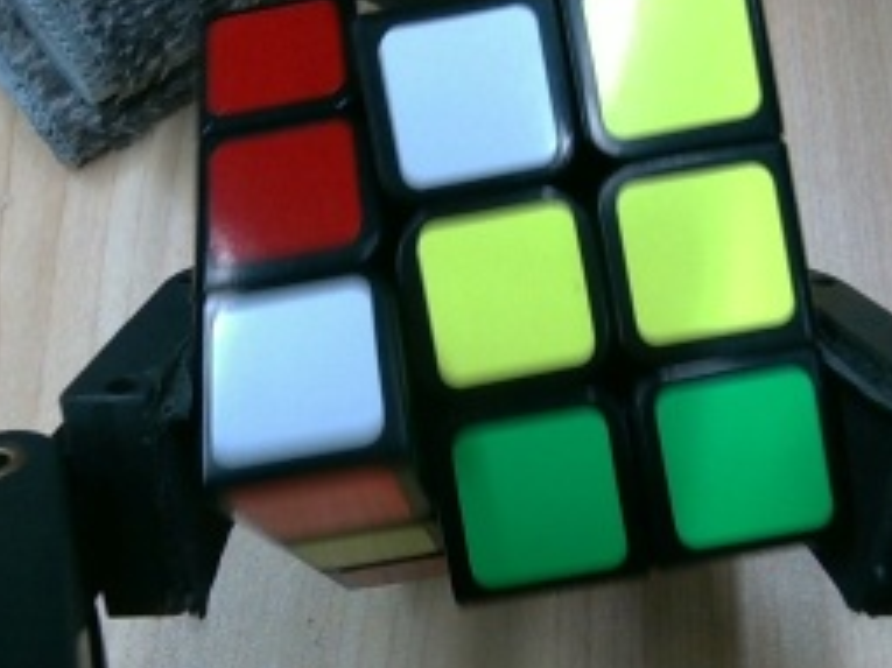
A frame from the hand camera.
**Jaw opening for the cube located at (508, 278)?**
13 mm

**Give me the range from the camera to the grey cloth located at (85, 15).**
137 mm

